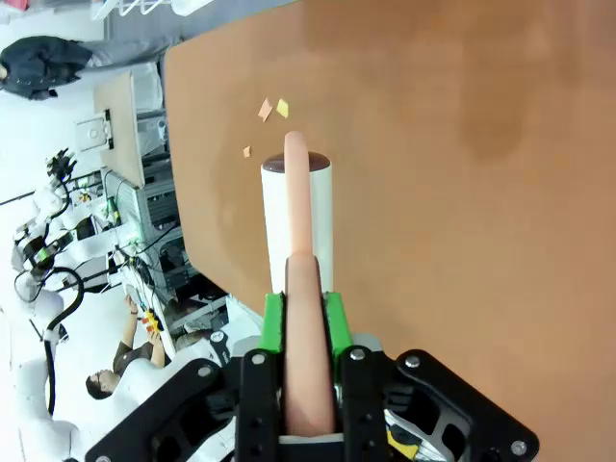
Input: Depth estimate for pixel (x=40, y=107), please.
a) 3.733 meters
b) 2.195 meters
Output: b
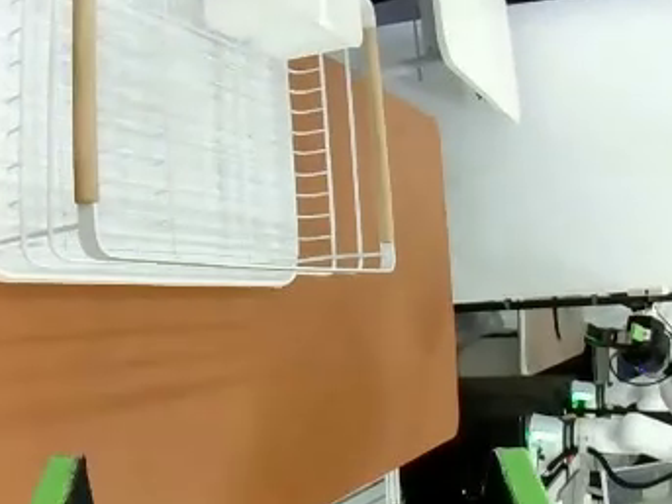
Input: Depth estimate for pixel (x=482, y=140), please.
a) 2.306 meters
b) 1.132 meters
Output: a
